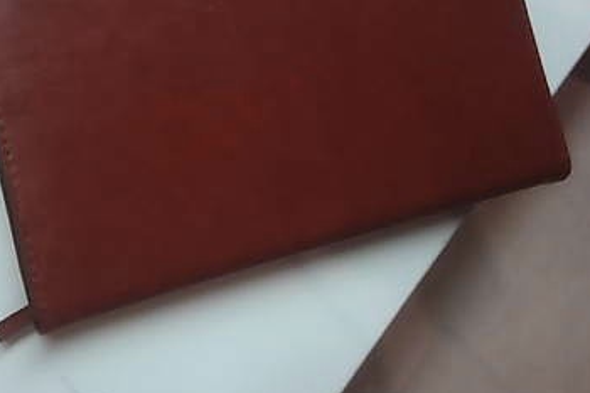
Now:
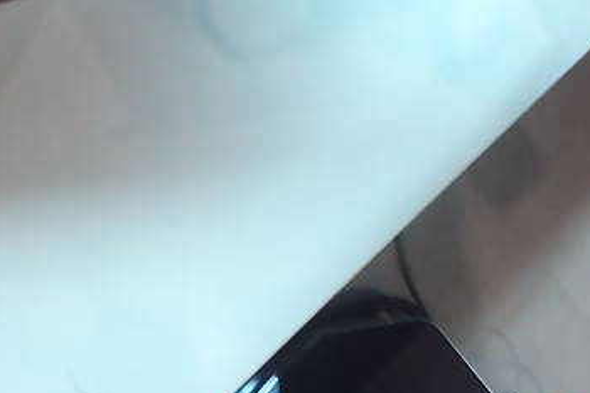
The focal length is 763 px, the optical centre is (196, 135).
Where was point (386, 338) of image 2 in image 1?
out of view
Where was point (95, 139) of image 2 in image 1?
out of view
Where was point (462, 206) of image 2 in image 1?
hidden
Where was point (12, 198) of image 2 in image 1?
out of view
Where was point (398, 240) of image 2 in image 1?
hidden
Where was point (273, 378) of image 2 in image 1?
out of view
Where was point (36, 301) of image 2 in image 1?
out of view
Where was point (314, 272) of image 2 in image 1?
out of view
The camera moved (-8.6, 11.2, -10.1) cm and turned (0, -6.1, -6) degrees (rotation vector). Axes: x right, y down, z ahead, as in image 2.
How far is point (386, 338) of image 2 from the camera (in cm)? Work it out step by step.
Match in image 1: out of view, so can't triangulate
Depth by eye ≈ 100.4 cm
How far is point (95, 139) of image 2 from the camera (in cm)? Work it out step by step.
Match in image 1: out of view, so can't triangulate
Depth by eye ≈ 33.0 cm
